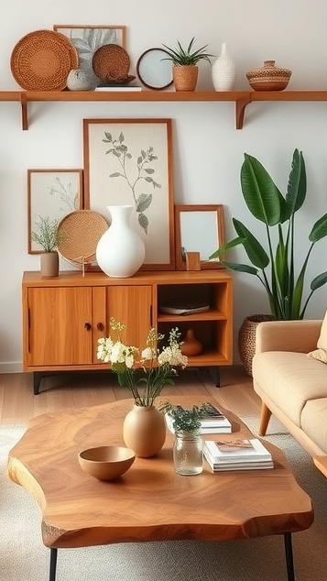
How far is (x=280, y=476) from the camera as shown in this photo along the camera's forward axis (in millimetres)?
2764

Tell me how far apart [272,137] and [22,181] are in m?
1.58

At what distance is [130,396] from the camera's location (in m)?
4.84

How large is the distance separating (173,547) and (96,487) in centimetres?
50

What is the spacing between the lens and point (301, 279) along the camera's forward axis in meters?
4.97

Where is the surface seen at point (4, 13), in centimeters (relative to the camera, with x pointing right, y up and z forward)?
(-95, 165, 496)

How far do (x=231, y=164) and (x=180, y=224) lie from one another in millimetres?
493

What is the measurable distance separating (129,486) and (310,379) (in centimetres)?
115

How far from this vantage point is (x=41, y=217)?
16.9 ft

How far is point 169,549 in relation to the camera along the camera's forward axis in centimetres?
297

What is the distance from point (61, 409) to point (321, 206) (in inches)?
82.7

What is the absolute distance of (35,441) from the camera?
3.07m

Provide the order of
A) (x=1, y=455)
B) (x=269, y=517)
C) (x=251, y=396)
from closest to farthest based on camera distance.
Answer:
(x=269, y=517)
(x=1, y=455)
(x=251, y=396)

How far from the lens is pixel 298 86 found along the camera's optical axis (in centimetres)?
529

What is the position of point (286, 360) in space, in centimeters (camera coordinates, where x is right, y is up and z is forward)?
(56, -32, 389)

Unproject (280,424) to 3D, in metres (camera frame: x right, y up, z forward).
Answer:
(0.60, -0.68, 4.37)

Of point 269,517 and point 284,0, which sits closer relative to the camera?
point 269,517

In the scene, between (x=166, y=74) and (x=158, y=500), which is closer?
(x=158, y=500)

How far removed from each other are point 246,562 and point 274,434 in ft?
4.43

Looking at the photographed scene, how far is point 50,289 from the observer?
475 cm

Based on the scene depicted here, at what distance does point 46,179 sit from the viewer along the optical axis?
514 cm

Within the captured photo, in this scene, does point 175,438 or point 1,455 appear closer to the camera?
point 175,438

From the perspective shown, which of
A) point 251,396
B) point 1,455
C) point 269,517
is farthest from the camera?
point 251,396
